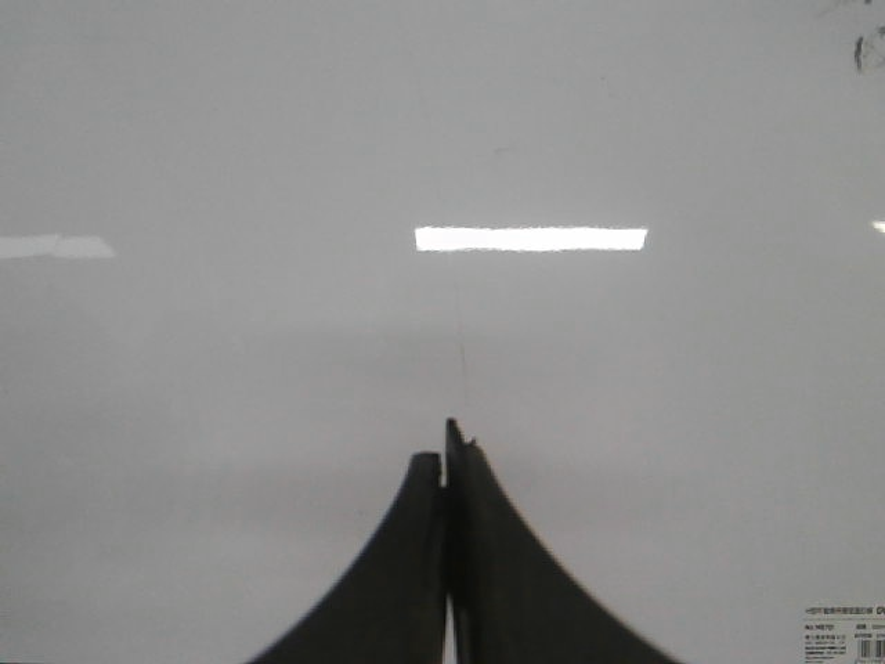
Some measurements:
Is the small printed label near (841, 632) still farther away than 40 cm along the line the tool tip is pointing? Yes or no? No.
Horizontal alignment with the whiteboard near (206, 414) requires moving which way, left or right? That's left.
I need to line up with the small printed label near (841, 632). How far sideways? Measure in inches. 7.2 in right, approximately.
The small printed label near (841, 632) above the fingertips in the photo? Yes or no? No.
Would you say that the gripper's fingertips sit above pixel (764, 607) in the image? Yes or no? Yes.
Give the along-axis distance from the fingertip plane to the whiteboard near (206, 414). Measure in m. That'd be 0.191 m.
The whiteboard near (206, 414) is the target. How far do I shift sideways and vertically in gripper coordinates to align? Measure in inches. Move the gripper 4.5 in left and 3.4 in down.
